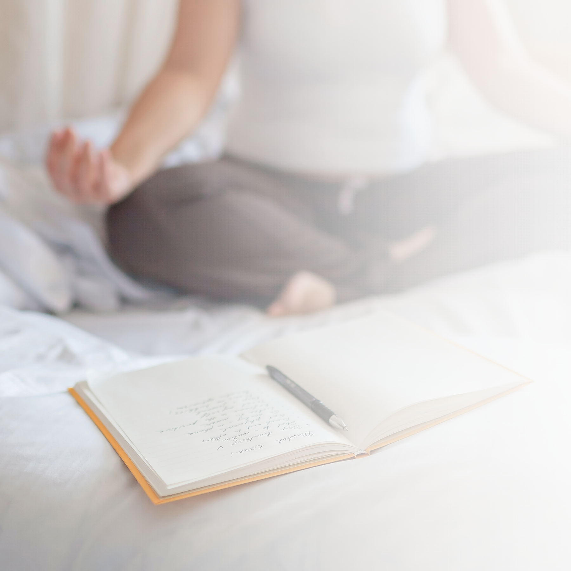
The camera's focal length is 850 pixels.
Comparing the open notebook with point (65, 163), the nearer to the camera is the open notebook.
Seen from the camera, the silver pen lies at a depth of 59.3 cm.
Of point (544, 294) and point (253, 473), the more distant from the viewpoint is point (544, 294).
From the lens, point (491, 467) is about 53.2 cm away.
